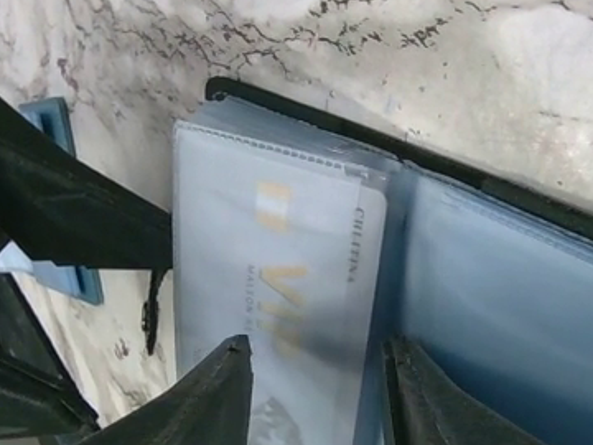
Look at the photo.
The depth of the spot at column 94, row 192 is 18.6cm.
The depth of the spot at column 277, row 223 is 14.9cm.
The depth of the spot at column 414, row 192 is 13.2cm.
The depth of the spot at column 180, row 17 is 21.1cm.
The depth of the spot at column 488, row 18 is 11.8cm.
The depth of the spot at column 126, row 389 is 33.7cm.
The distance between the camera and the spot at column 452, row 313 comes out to 12.6cm.
